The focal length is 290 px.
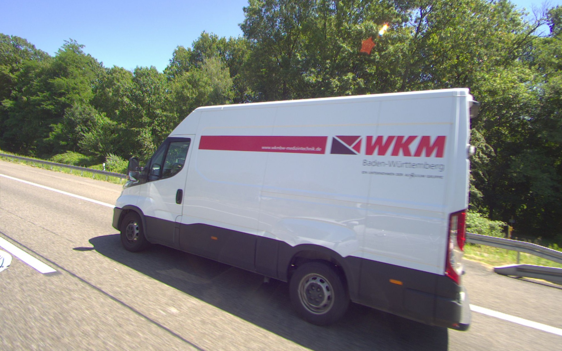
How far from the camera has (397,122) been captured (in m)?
3.04

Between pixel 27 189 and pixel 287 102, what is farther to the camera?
pixel 27 189

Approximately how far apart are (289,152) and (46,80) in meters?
75.2

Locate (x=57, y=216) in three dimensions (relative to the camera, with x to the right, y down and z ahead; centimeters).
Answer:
(-554, 78, 712)

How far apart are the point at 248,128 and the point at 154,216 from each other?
2.15 meters

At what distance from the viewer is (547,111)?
2.47m

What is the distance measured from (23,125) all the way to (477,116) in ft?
266

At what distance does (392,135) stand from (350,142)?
17.8 inches

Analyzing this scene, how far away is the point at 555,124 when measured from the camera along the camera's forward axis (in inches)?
94.9

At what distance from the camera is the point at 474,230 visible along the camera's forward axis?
254 centimetres

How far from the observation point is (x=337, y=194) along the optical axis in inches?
127

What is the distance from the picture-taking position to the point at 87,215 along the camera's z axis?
7.71 meters

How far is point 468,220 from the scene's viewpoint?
8.47 ft

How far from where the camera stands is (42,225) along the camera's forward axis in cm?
605

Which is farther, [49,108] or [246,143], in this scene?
[49,108]

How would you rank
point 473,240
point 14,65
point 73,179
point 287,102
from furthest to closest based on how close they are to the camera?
point 14,65, point 73,179, point 287,102, point 473,240

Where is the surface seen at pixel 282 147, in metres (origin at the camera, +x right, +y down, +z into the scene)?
(0.01, -0.43, 3.68)

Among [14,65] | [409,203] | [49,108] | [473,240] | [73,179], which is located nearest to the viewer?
[473,240]

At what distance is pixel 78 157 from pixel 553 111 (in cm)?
6388

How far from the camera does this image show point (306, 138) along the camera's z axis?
3549 mm

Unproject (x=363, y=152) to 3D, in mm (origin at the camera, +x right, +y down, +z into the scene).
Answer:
(891, -327, 3155)

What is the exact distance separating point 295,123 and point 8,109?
8012 centimetres

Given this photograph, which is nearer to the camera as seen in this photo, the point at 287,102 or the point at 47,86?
the point at 287,102
